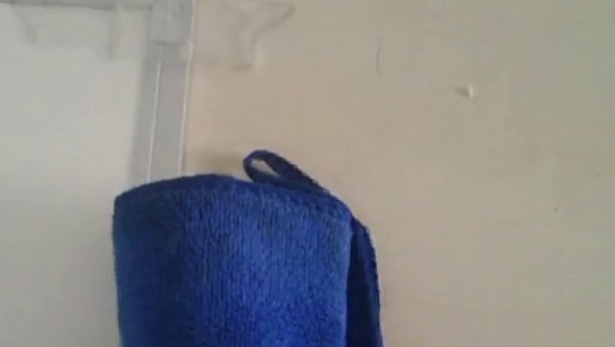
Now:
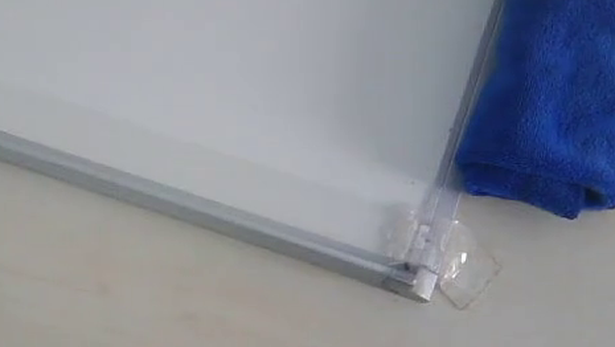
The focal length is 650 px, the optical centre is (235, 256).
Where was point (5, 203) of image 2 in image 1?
out of view
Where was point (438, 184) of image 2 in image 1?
out of view
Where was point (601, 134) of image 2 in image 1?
out of view
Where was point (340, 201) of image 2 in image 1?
out of view
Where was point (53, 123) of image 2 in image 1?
out of view
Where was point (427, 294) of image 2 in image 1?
out of view
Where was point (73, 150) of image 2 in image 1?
out of view
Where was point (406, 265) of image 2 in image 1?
out of view
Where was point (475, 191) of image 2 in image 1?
out of view
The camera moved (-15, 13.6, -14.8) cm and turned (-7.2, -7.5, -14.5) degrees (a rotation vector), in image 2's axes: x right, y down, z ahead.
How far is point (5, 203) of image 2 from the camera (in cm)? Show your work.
Same point in image 1: out of view, so can't triangulate
Estimated depth ≈ 35.6 cm
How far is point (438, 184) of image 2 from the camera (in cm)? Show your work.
Same point in image 1: out of view, so can't triangulate
Estimated depth ≈ 33.4 cm
